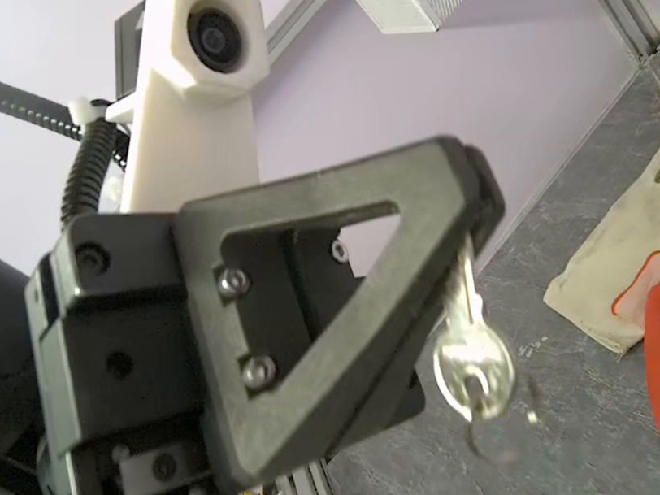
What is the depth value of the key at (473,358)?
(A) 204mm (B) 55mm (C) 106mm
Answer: (C) 106mm
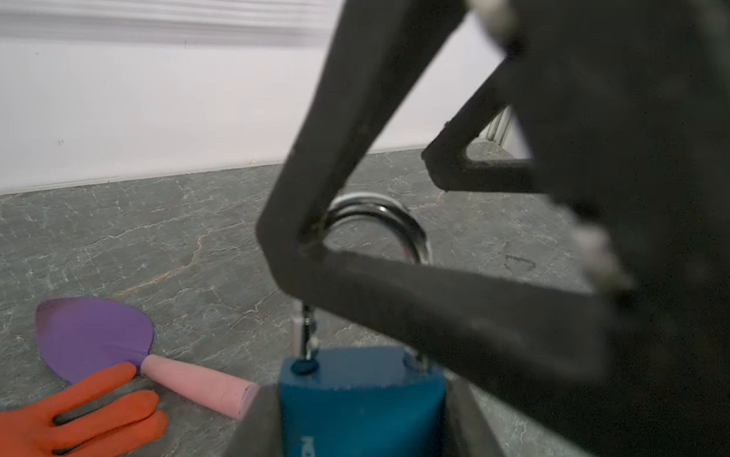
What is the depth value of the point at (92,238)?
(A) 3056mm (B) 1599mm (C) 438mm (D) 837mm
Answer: (C) 438mm
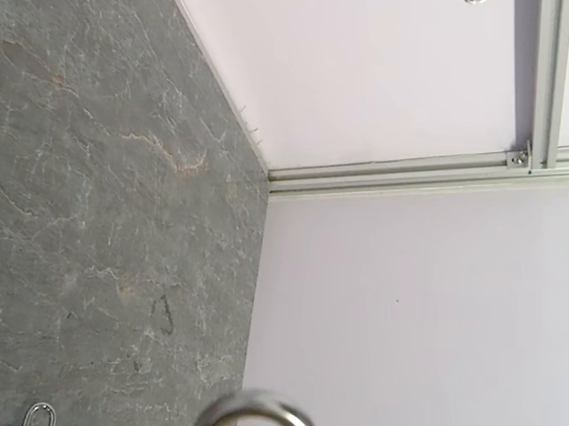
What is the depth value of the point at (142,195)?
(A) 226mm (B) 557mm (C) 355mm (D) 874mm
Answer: (B) 557mm
